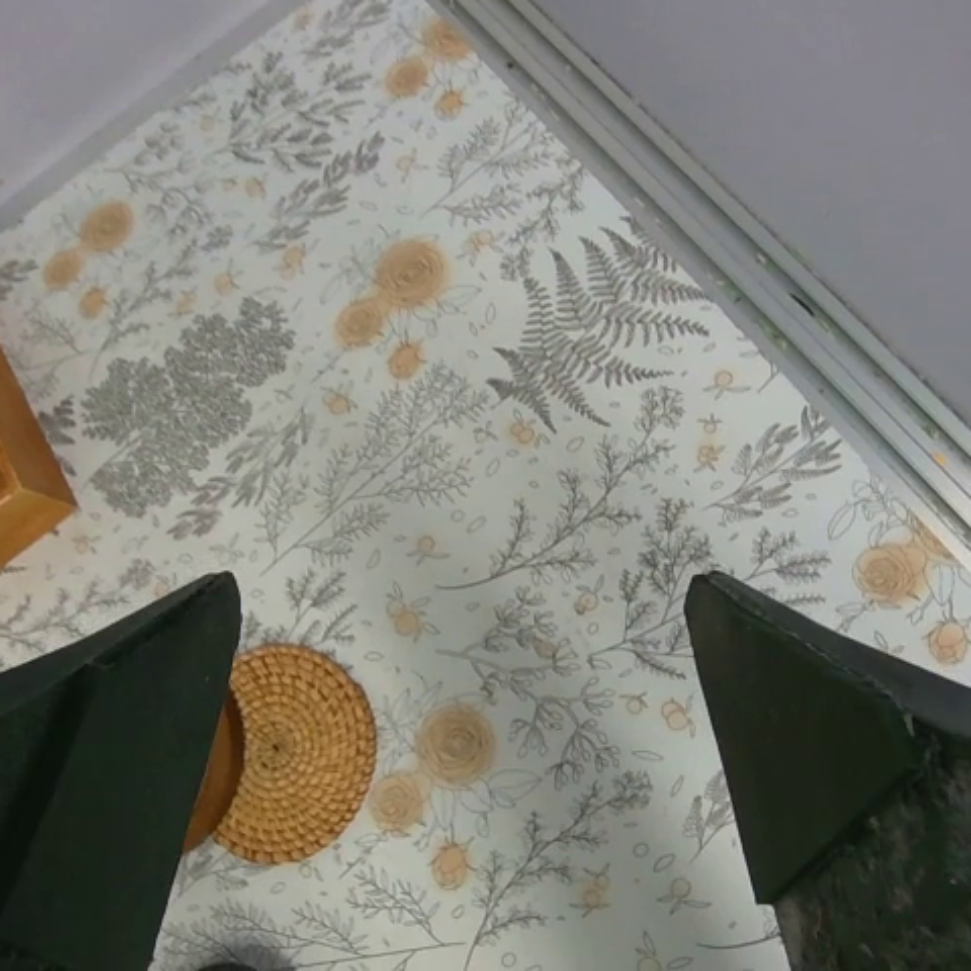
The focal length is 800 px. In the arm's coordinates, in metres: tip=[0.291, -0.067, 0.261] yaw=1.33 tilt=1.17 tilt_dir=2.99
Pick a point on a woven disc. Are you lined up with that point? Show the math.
Woven disc: pixel (308, 719)
Spot straight below the gripper: (582, 676)
Gap right in the picture ≈ -0.139 m
Gap up in the picture ≈ -0.020 m
Picture right, in the arm's axes = (cos(yaw), sin(yaw)) = (cos(1.33), sin(1.33)) = (0.238, 0.971)
Picture up, in the arm's axes = (-sin(yaw), cos(yaw)) = (-0.971, 0.238)
Move = gap right × picture right + gap up × picture up = -0.139 × (0.238, 0.971) + (-0.020) × (-0.971, 0.238) = (-0.014, -0.140) m
New position = tip + move = (0.291, -0.067) + (-0.014, -0.140) = (0.277, -0.207) m
Length of the move = √((-0.014)² + (-0.140)²) = 0.141 m
Lined up (within 0.02 m)? 0.141 ≥ 0.02, so no
